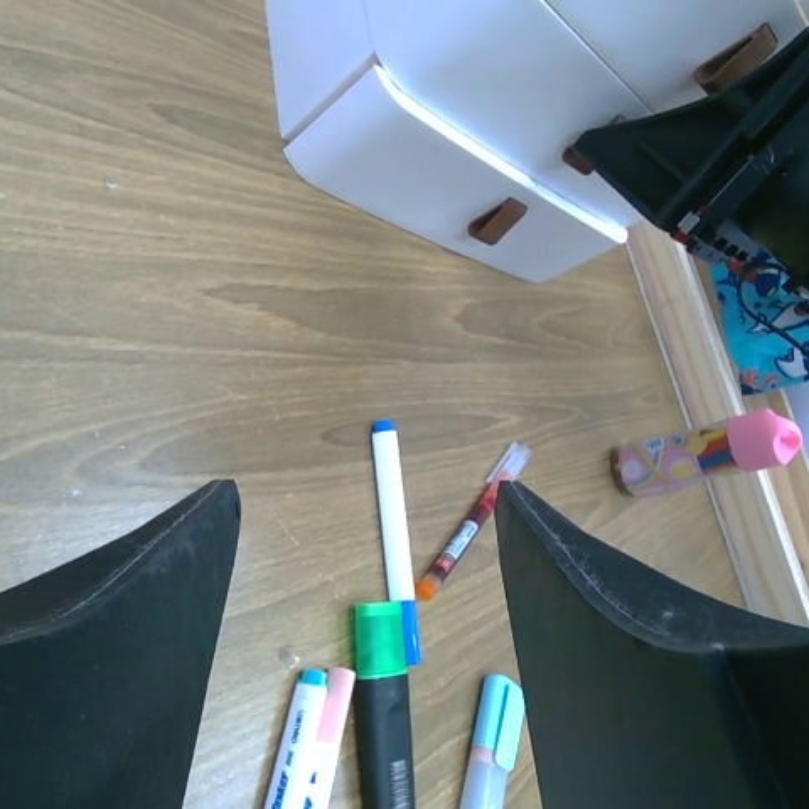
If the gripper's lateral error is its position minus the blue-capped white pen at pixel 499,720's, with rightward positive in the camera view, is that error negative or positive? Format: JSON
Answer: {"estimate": "negative"}
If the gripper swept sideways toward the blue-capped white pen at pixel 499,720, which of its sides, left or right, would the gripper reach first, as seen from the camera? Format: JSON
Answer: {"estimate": "left"}
